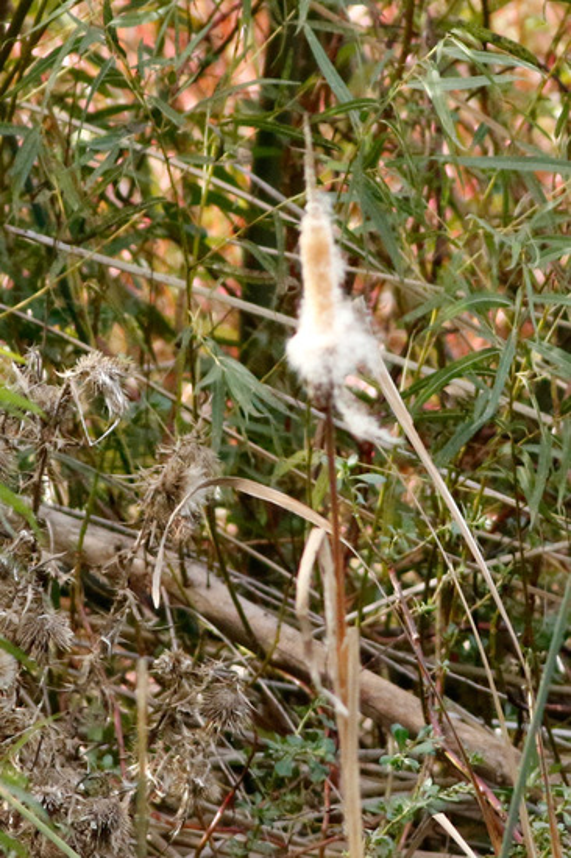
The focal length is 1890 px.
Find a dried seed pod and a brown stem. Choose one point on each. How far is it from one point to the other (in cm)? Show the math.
Dried seed pod: pixel (178, 485), depth ~ 116.0 cm
Brown stem: pixel (334, 526), depth ~ 92.3 cm
Difference in the image plane ~ 9.0 cm
Depth difference = 116.0 - 92.3 = 23.7 cm
Distance = sqrt(difference in the image plane**2 + depth difference**2) = sqrt(9.0**2 + 23.7**2) = 25.4 cm
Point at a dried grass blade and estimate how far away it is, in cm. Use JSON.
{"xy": [442, 492], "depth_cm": 107.7}
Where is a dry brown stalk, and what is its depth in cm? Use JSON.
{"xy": [270, 637], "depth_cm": 150.1}
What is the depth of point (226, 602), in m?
1.514
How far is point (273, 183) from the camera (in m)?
1.880
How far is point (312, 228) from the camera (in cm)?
89.1
